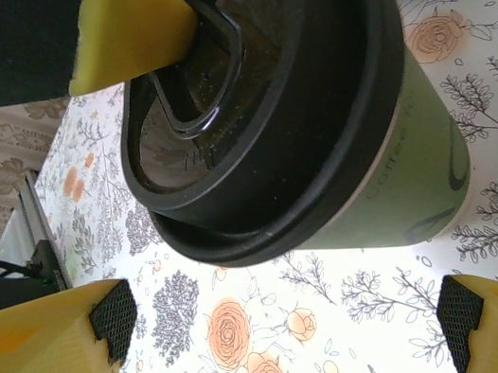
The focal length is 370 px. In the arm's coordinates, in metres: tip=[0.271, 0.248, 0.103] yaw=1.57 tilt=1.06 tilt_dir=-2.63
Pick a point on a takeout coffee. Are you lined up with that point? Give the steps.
Takeout coffee: pixel (299, 108)
Spot straight below the gripper: (426, 302)
Error right in the image: about 0.029 m, ignoring height (the point only appears left of the landing spot because of the viewpoint)
Error up in the image: about 0.030 m
Image right, in the arm's axes = (cos(yaw), sin(yaw)) = (cos(1.57), sin(1.57)) = (0.001, 1.000)
Image up, in the arm's axes = (-sin(yaw), cos(yaw)) = (-1.000, 0.001)
Move = error right * image right + error up * image up = 0.029 * (0.001, 1.000) + 0.030 * (-1.000, 0.001) = (-0.030, 0.029) m
Goal = tip + move = (0.271, 0.248) + (-0.030, 0.029) = (0.241, 0.277) m
Distance to move = sqrt((-0.030)^2 + 0.029^2) = 0.042 m
Lined up (within 0.02 m)? 0.042 >= 0.02, so no
